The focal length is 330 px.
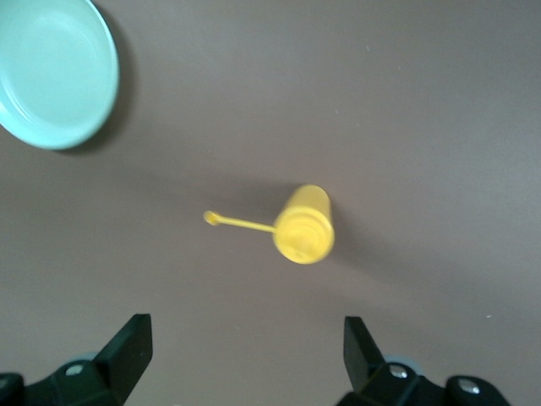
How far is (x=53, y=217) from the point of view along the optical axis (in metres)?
0.466

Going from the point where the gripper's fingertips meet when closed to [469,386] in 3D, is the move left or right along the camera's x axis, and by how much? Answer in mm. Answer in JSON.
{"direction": "right", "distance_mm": 68}

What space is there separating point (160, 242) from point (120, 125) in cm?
16.3

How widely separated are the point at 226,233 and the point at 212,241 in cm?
2.3

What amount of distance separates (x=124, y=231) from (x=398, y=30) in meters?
0.423

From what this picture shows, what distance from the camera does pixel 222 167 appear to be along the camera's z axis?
41.3cm

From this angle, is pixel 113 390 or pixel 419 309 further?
pixel 419 309

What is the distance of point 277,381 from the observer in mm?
459

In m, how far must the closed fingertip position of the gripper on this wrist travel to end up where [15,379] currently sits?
0.093

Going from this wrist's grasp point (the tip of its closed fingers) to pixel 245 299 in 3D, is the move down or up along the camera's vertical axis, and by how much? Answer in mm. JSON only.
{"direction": "down", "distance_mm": 68}

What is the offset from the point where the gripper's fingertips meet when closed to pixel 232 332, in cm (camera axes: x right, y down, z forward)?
(-4.6, 11.9, 29.2)

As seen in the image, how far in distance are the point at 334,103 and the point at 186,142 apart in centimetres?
18.8

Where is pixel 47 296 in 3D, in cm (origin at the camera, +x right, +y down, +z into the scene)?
(-34.3, 14.0, 49.4)

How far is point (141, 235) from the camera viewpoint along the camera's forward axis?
44.9 centimetres

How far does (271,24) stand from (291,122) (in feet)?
0.369

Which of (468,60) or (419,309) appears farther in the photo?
(419,309)

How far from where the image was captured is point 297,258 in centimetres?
26.6

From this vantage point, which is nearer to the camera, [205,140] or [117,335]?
[117,335]

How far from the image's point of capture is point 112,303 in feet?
1.569

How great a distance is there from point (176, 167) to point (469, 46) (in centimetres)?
36.5

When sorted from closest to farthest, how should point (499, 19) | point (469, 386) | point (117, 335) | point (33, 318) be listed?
point (469, 386) → point (117, 335) → point (499, 19) → point (33, 318)

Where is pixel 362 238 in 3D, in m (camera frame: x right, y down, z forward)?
(0.110, 0.041, 0.402)

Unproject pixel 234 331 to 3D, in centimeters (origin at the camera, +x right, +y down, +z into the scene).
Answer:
(-5.3, 17.6, 45.5)

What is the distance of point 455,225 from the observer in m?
0.382

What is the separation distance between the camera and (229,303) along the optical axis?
1.470 ft

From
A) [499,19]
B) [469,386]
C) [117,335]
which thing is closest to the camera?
[469,386]

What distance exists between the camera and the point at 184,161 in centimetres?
42.0
